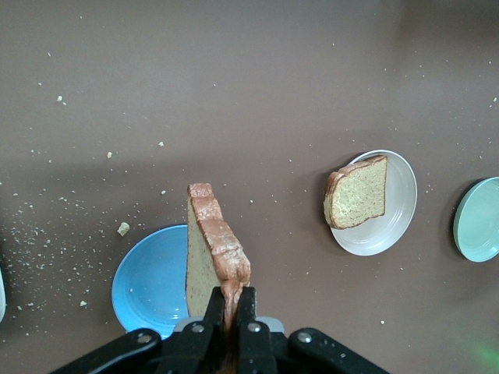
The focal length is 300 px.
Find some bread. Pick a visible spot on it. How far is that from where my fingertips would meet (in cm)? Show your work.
Where the fingertips would meet: at (233, 304), depth ≈ 16.4 cm
Bread: at (355, 188), depth ≈ 50.0 cm
Forward = object depth − fingertip depth = 50.0 − 16.4 = 33.6 cm
Right of the fingertips ≈ 18.2 cm
Down from the fingertips ≈ -6.5 cm
Total distance = √(forward² + right² + down²) = √(33.6² + 18.2² + (-6.5)²) = 38.8 cm
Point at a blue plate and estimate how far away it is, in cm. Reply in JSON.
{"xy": [477, 214], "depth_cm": 67.0}
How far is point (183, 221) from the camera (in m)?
0.452
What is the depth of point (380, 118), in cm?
53.8
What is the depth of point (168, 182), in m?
0.433
